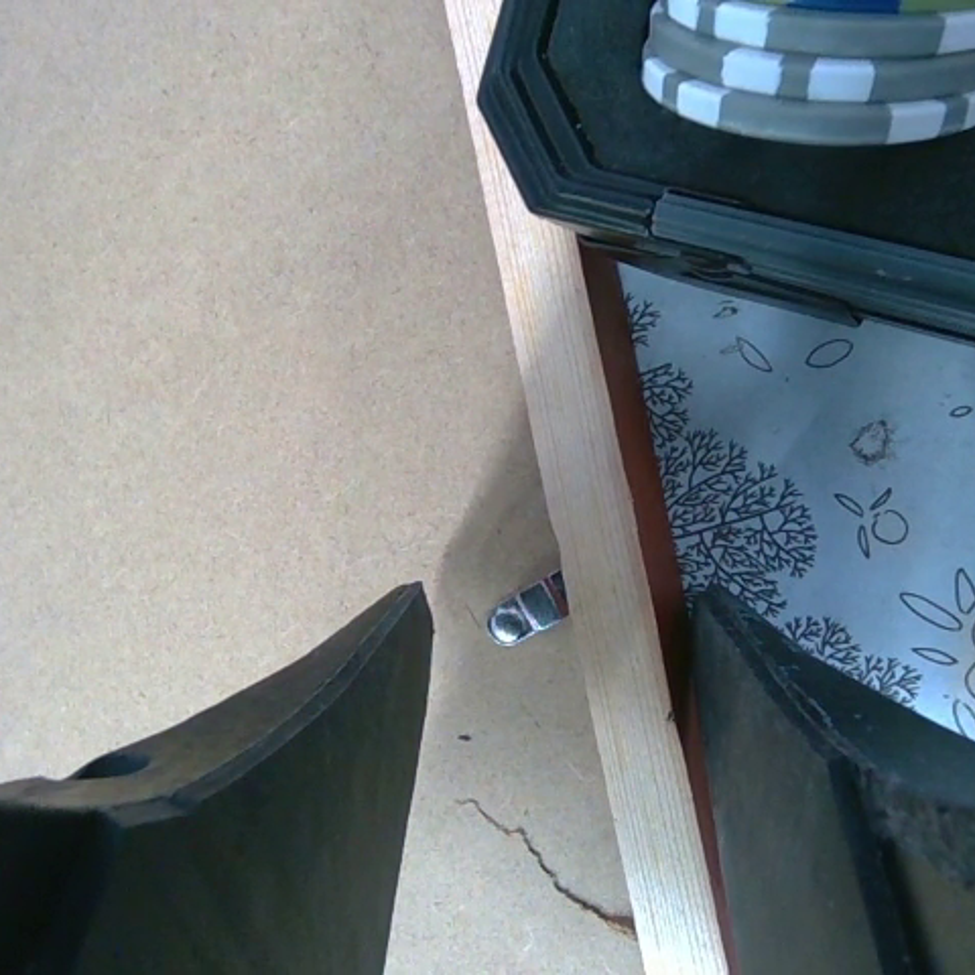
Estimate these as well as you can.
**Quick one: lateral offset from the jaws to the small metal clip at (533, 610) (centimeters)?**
Looks like 0.4 cm to the left.

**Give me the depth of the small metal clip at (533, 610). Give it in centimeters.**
It's about 15.1 cm away.

